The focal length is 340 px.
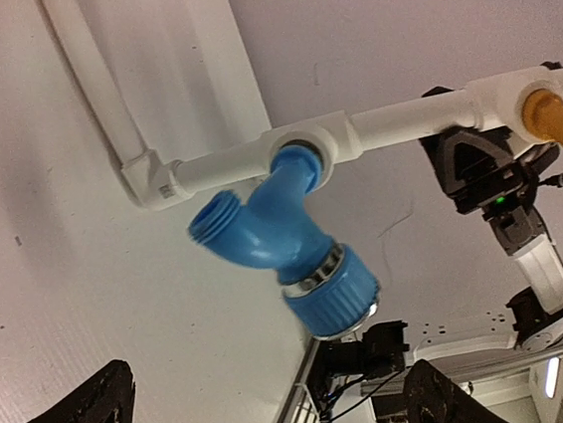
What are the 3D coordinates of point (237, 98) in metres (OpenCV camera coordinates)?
(-0.071, -0.182, 0.521)

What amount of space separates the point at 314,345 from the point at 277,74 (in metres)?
0.516

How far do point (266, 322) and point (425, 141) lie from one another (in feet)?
1.041

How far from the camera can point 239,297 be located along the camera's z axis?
39.3 centimetres

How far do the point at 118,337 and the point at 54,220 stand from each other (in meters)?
0.098

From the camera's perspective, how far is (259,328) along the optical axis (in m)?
0.418

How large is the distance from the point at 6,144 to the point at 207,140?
10.26 inches

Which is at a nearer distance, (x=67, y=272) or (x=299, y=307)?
(x=299, y=307)

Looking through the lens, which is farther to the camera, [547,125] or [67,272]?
[67,272]

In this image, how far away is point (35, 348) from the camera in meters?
0.156

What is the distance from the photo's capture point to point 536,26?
461 mm

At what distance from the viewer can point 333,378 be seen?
1.826 feet

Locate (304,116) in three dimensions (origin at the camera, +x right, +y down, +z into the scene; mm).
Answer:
(46, -184, 642)

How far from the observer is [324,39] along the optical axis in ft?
1.934

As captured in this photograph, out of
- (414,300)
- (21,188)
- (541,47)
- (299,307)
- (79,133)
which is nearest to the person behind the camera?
(299,307)

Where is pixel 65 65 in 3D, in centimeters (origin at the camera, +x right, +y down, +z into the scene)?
(-17.5, -11.8, 21.8)

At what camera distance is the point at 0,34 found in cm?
16.0

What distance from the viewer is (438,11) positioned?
1.695ft

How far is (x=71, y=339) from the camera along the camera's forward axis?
7.15 inches

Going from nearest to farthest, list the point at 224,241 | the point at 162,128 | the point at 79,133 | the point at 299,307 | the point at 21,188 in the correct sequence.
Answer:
the point at 224,241 → the point at 299,307 → the point at 21,188 → the point at 79,133 → the point at 162,128

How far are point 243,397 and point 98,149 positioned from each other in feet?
0.980

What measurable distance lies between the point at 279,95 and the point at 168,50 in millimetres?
309

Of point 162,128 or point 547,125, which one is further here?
point 162,128
